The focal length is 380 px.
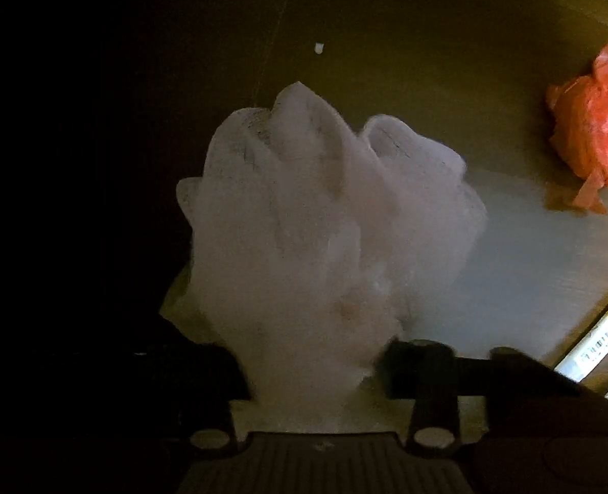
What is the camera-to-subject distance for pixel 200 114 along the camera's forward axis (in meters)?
0.194

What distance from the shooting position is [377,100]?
184 mm

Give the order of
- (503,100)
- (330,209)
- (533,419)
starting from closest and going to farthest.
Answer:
(533,419) < (330,209) < (503,100)

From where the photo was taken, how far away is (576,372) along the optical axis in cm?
16.9

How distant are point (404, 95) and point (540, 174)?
8.5 cm

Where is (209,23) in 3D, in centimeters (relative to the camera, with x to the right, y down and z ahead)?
(-5.7, -12.9, 19.2)

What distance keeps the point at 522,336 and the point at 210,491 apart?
186 mm

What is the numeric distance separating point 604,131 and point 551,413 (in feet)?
0.553

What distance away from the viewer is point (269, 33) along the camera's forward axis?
0.188 meters

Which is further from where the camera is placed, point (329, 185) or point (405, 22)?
point (405, 22)

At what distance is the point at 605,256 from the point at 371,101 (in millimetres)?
160

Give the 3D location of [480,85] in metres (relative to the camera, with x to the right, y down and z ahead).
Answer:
(0.093, -0.086, 0.175)

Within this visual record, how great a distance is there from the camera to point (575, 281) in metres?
0.174

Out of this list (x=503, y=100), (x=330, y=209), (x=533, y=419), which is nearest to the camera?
(x=533, y=419)

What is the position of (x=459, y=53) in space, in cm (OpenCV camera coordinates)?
(8.3, -10.4, 17.5)

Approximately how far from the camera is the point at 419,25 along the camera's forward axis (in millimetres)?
178

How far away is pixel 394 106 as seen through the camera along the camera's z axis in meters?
0.183

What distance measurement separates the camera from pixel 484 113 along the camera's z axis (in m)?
0.176

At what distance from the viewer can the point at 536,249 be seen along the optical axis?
0.177 meters

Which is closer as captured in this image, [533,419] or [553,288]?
[533,419]

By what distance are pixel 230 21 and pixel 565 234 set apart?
0.224 m

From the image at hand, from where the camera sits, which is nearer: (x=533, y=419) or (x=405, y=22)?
(x=533, y=419)

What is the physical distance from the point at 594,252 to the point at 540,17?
145mm
